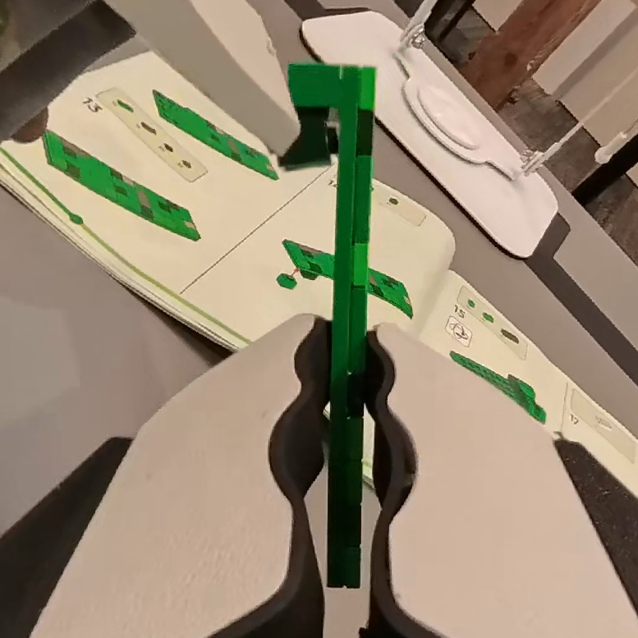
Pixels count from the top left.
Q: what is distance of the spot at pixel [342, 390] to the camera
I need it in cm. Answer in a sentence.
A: The spot at pixel [342, 390] sits 12.2cm from the camera.
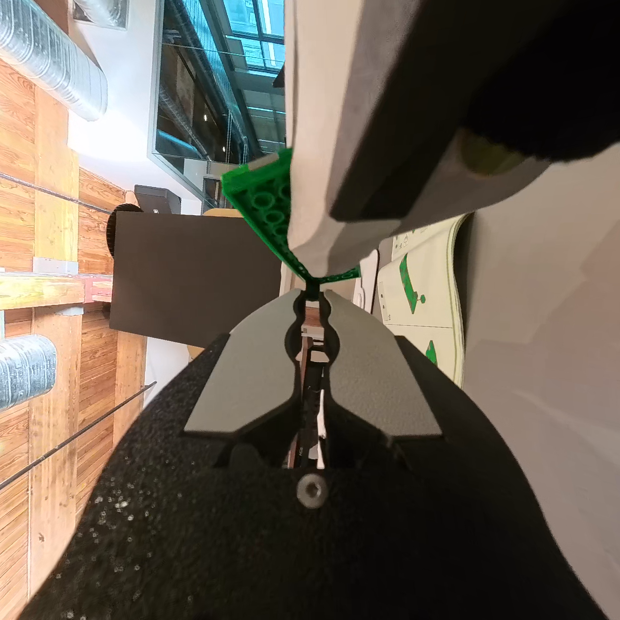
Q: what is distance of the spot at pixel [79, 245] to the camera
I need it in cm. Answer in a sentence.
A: The spot at pixel [79, 245] sits 303.3cm from the camera.
